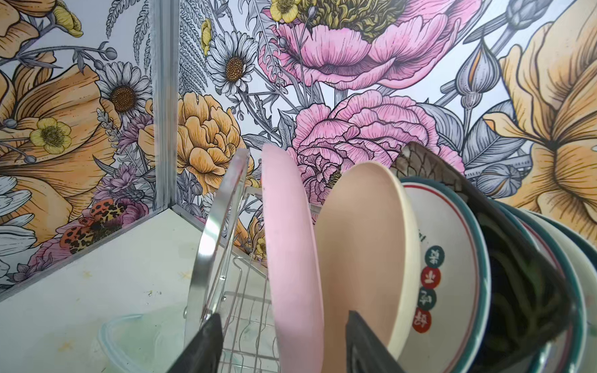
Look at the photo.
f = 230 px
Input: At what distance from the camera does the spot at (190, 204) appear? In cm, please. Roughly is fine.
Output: Estimated at 69 centimetres.
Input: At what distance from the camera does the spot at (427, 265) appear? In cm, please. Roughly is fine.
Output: Estimated at 20 centimetres.
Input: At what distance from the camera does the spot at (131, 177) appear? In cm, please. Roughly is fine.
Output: Estimated at 57 centimetres.
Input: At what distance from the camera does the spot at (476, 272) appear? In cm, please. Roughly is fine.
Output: Estimated at 15 centimetres.
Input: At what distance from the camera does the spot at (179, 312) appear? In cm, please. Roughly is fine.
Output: Estimated at 46 centimetres.
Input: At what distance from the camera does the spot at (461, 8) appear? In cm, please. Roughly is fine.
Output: Estimated at 32 centimetres.
